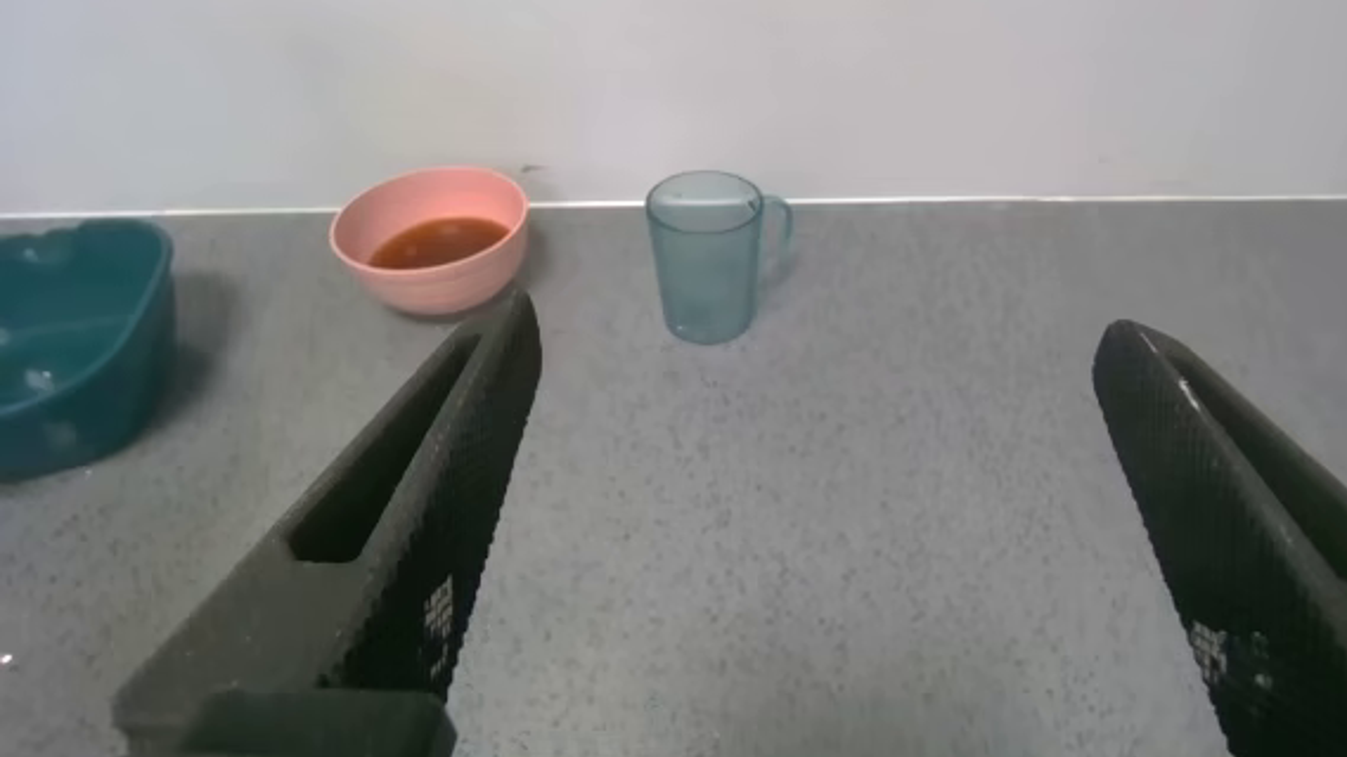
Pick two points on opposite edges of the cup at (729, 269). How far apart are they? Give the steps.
True size: about 12.5 cm
Endpoints: (711, 172), (741, 335)
Size in pixels = sqrt((741 - 711)^2 + (335 - 172)^2) = 166 px
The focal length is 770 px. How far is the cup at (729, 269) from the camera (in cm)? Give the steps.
Depth = focal length * true size / size in pixels = 770 * 12.5 / 166 = 58.0 cm
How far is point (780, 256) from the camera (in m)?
0.683
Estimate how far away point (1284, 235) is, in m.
0.709
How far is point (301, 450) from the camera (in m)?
0.525
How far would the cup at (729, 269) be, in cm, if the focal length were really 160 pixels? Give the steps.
Depth = focal length * true size / size in pixels = 160 * 12.5 / 166 = 12.0 cm
